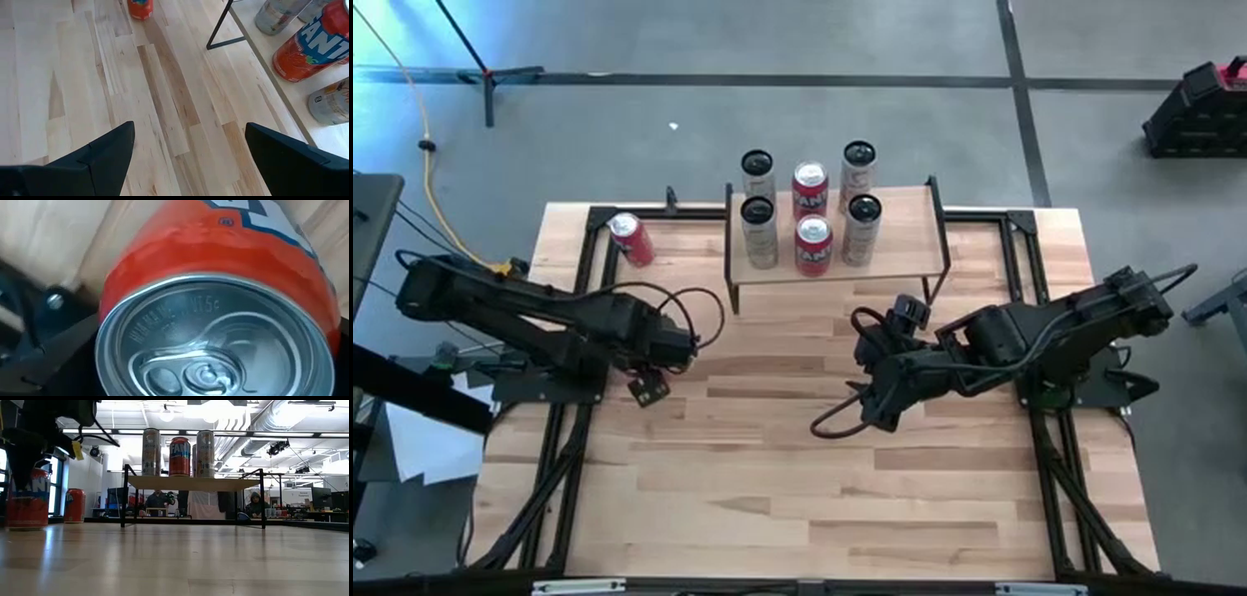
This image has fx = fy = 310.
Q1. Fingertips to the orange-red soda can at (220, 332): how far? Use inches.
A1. 1.5 inches

